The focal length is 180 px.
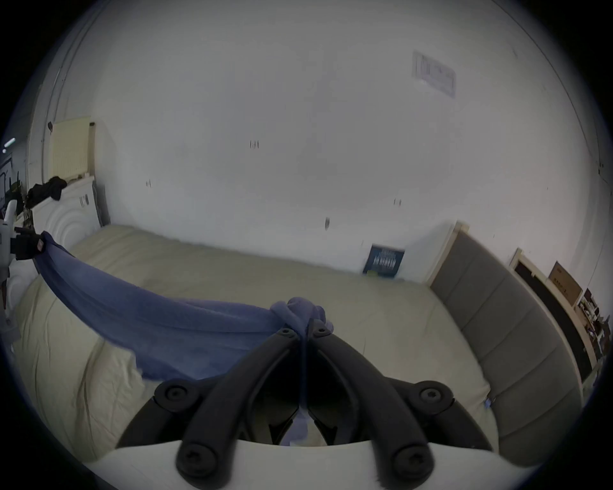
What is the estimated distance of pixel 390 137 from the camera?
0.564 meters

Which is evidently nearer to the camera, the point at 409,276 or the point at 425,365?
the point at 425,365

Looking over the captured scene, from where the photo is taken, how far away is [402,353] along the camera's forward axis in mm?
414

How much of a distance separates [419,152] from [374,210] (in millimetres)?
316

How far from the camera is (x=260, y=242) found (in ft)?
2.706

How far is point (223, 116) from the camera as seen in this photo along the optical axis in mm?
567

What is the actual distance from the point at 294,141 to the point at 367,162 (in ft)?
0.940

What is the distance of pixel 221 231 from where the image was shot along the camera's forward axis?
31.95 inches

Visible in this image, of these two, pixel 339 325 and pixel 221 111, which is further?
pixel 221 111

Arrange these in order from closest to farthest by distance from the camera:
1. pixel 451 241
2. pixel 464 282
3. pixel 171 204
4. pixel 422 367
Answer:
pixel 422 367, pixel 464 282, pixel 451 241, pixel 171 204

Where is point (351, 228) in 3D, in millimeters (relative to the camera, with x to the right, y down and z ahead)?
(189, -70, 758)

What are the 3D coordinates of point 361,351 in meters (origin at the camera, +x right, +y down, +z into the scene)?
(0.148, 0.289, 0.422)

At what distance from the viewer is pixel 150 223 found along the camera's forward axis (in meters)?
0.836

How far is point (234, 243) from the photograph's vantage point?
838mm

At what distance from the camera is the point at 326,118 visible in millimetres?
559

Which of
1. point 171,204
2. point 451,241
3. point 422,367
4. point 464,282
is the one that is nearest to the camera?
point 422,367

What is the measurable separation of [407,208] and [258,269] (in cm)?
66.9

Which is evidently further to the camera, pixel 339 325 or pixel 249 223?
pixel 249 223

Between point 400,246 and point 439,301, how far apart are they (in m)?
0.314

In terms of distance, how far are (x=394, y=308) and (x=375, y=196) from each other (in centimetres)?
43.9

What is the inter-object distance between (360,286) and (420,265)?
0.385 m

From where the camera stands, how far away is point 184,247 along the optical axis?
724 mm

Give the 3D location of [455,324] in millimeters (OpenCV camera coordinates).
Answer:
(558, 300, 485)
